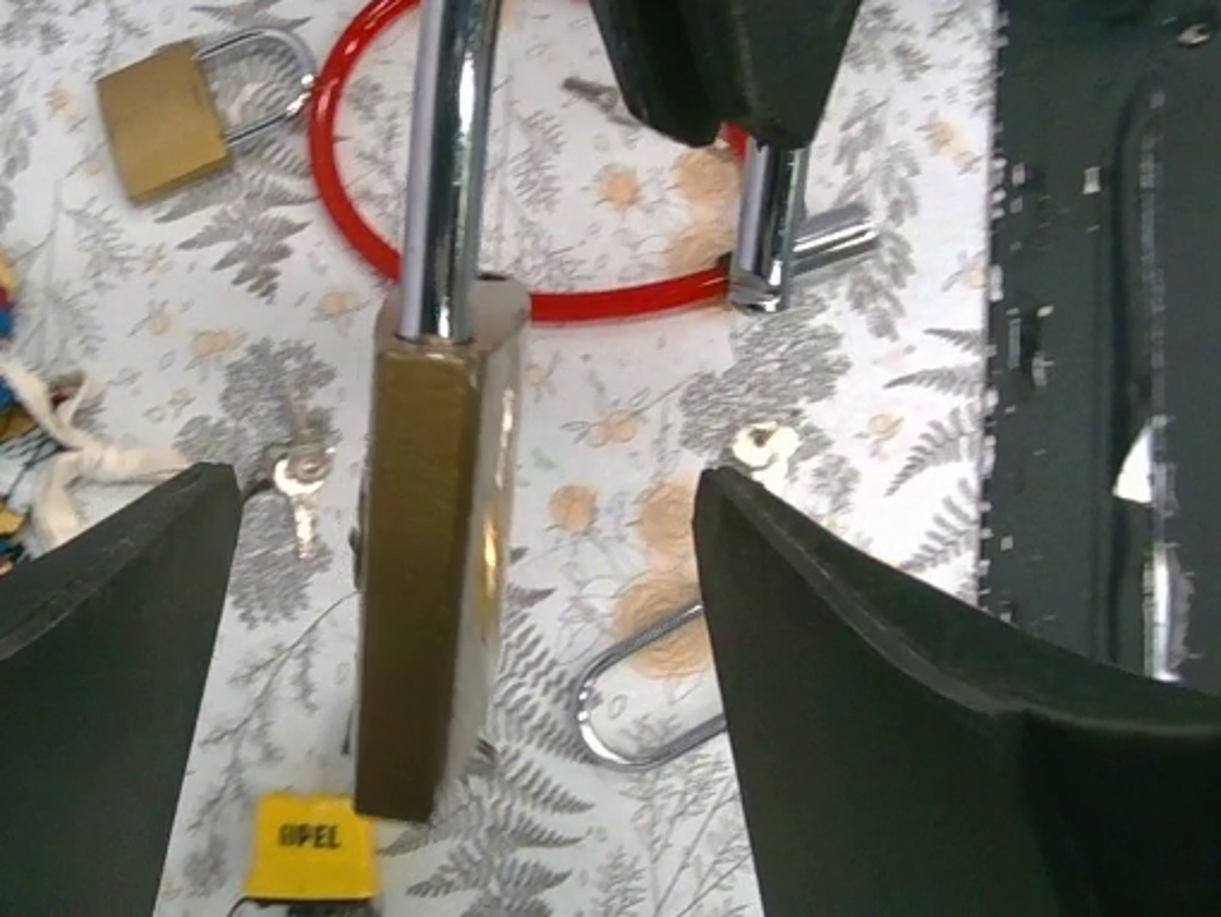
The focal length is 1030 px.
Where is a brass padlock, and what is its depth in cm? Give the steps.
Location: (441, 427)
Edge pixels: (411, 821), (450, 343)
Apparent size = sqrt((450 - 411)^2 + (821 - 343)^2) = 480 px
Actual size ≈ 4.9 cm
Depth = focal length * actual size / apparent size = 1030 * 4.9 / 480 = 10.5 cm
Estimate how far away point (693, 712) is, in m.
0.389
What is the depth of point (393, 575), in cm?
9.9
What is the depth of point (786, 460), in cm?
40.7
